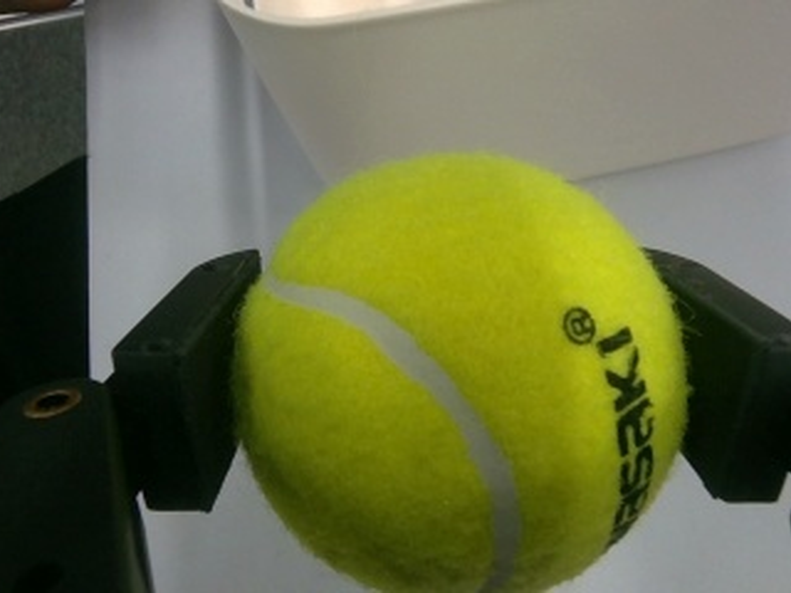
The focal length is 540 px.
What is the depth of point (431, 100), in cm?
16.6
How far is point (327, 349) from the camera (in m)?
0.07
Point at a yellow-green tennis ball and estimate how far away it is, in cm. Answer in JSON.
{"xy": [461, 359], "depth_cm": 6.4}
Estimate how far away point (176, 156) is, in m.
0.28
